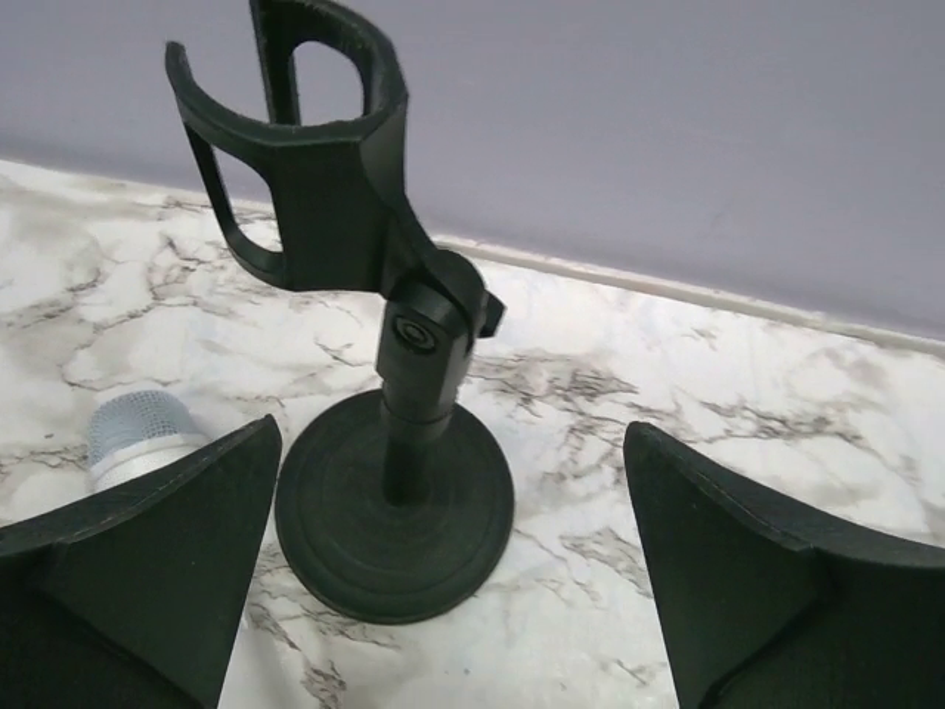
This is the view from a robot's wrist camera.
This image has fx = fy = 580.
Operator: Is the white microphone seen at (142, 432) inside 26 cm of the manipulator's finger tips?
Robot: Yes
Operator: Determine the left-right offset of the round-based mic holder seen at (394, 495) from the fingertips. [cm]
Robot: Left 3.1 cm
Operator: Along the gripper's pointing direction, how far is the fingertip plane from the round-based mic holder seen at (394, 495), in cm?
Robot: About 4.1 cm
